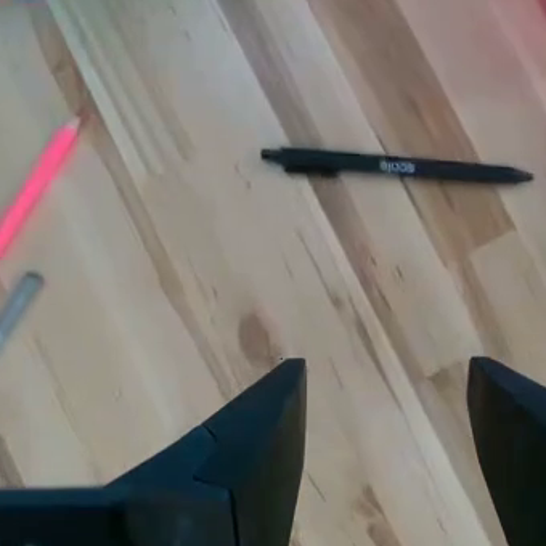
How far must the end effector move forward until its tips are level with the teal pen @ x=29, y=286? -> About 17.7 cm
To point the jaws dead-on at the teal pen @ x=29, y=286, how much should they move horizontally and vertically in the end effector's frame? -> Left: 18.9 cm, down: 4.5 cm
